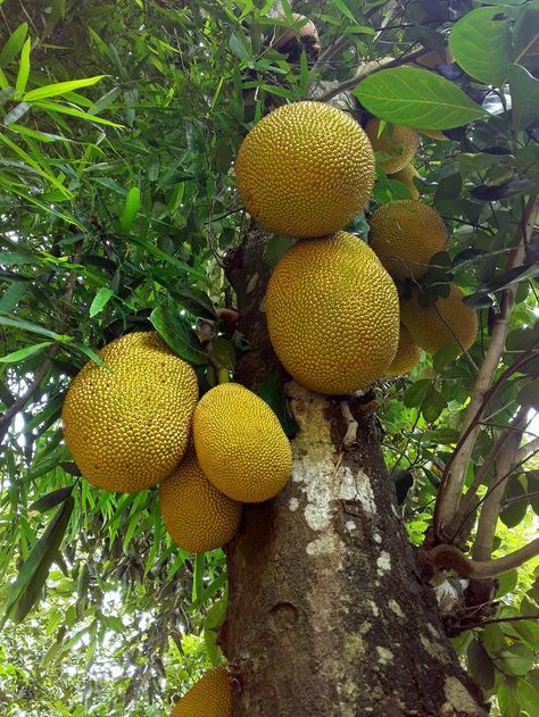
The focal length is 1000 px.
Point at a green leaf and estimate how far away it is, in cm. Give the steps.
Position in the image: (416, 99)
Edges: (356, 88), (483, 113)
Apparent size = sqrt((483 - 356)**2 + (113 - 88)**2) = 129 px
Actual size ~ 16.0 cm
Depth = focal length * actual size / apparent size = 1000 * 16.0 / 129 = 124.0 cm
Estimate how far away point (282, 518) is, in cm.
118.1
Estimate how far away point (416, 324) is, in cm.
156.8
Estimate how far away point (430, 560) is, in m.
1.20
